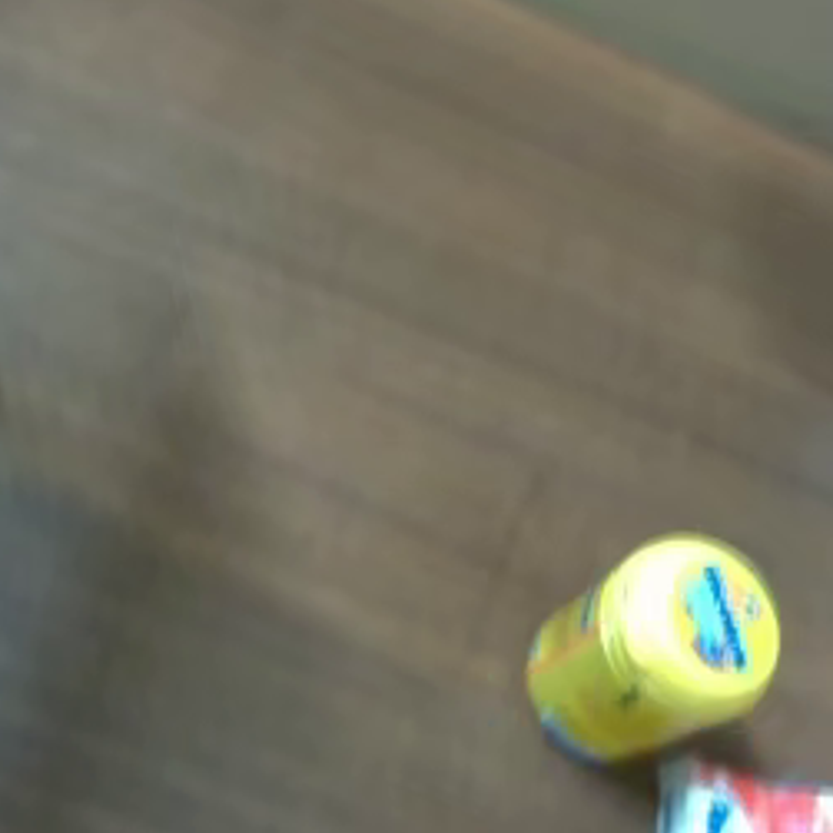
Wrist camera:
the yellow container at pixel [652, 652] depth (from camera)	33cm
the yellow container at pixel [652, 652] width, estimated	6cm
